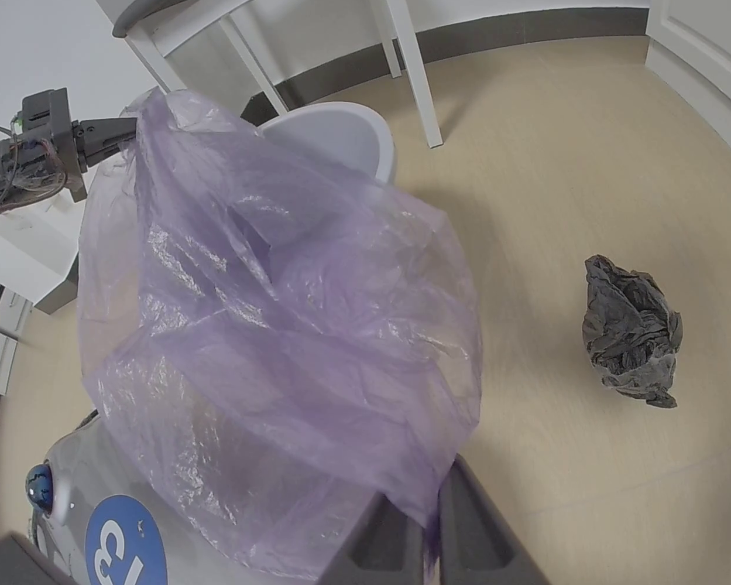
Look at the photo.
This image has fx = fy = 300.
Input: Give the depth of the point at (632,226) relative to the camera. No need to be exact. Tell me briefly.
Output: The range from the camera to the point at (632,226) is 0.31m.
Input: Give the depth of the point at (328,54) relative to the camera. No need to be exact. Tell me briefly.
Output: The range from the camera to the point at (328,54) is 0.71m.
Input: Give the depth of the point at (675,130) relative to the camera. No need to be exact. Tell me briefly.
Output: The range from the camera to the point at (675,130) is 0.34m.
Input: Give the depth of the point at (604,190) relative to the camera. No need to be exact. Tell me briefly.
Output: The range from the camera to the point at (604,190) is 0.35m.
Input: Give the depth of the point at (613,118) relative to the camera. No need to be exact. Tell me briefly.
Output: The range from the camera to the point at (613,118) is 0.40m.
